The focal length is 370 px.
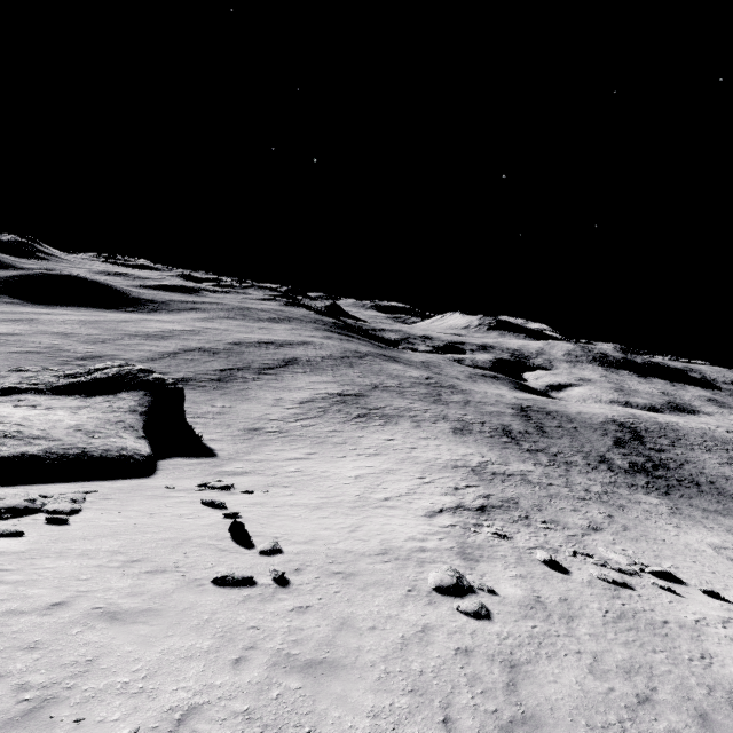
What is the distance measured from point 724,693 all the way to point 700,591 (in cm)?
864

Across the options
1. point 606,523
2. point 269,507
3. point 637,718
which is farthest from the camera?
point 606,523

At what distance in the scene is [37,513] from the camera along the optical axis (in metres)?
13.2

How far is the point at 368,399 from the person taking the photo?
5469 cm

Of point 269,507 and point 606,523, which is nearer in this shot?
point 269,507

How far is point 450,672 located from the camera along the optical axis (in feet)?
26.7

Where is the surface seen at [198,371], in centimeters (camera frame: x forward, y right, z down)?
(5800, -2655, 82)

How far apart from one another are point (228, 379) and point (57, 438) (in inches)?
1376

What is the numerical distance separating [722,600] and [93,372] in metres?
48.3

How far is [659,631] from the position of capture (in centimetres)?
1154

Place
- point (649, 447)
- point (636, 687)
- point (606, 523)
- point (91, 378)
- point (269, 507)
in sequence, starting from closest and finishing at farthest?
point (636, 687), point (269, 507), point (606, 523), point (91, 378), point (649, 447)

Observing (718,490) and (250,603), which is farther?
(718,490)

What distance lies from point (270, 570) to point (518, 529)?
14698 millimetres

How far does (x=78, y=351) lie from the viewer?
5853 centimetres

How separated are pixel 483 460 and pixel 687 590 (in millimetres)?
18825

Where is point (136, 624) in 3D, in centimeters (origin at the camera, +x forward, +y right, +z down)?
(771, -483, 543)

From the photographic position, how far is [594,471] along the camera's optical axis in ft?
134

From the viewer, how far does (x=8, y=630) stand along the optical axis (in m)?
6.81

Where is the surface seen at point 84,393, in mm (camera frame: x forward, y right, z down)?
(32875, -25324, 2414)

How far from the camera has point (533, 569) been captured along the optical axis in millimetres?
14875

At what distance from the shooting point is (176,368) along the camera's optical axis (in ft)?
190

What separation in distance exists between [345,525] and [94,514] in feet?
32.2

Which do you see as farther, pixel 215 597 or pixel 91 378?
pixel 91 378
